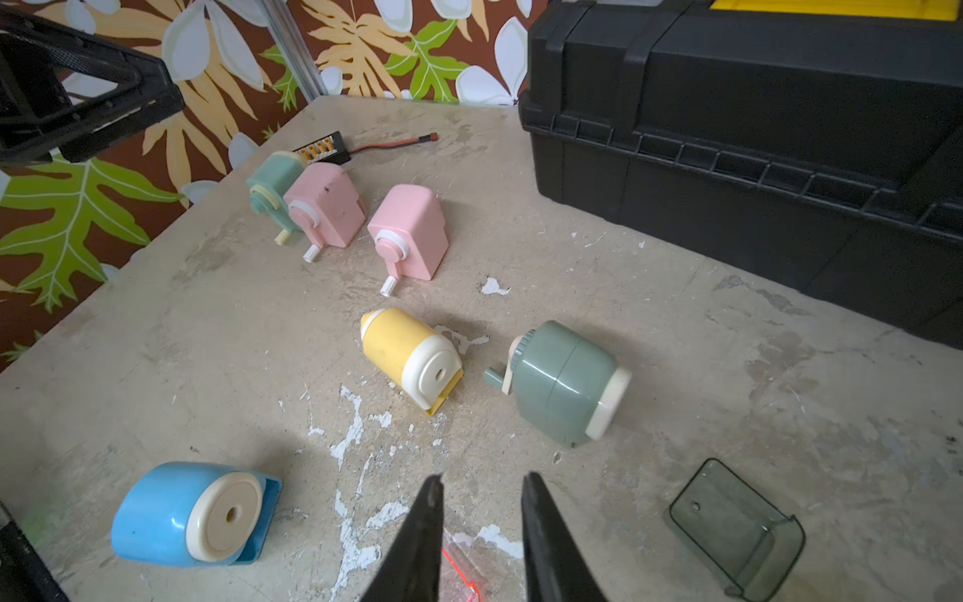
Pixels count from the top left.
For alignment with the pink pencil sharpener at pixel <406, 227>, would you move the gripper left or right?
(A) right
(B) left
Answer:
B
Tell me how far the end effector's fingertips are from the yellow pencil sharpener at pixel <409, 352>.
(A) 84 mm
(B) 153 mm
Answer:
B
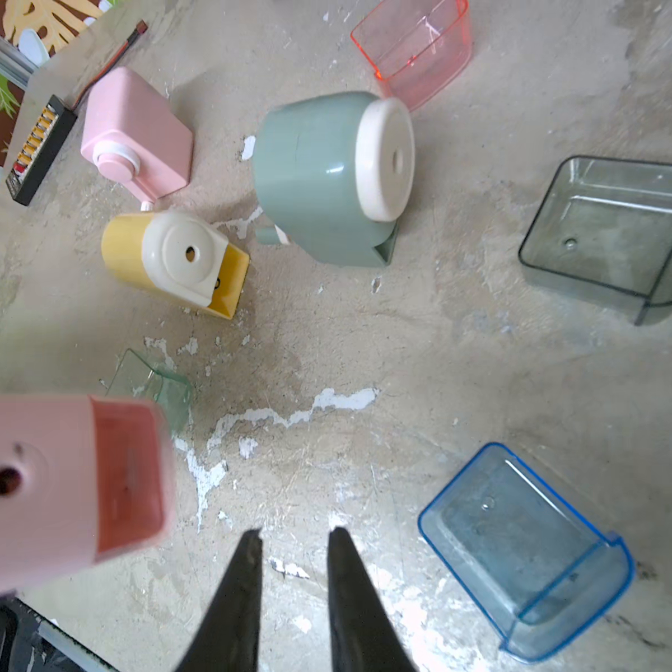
For alignment with the blue tray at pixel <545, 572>, would you move the gripper left or right?
(A) left
(B) right
Answer:
B
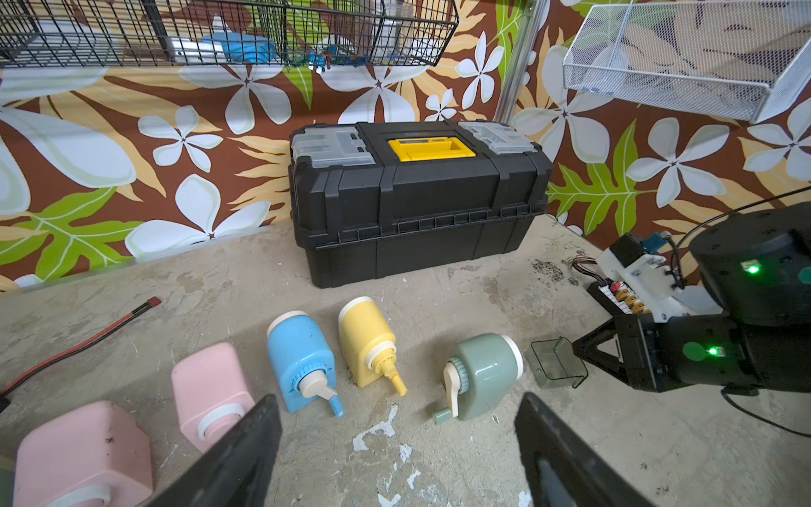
For alignment with the pink sharpener at pixel <209, 384>, would you move the gripper left or right?
(A) left
(B) right
Answer:
A
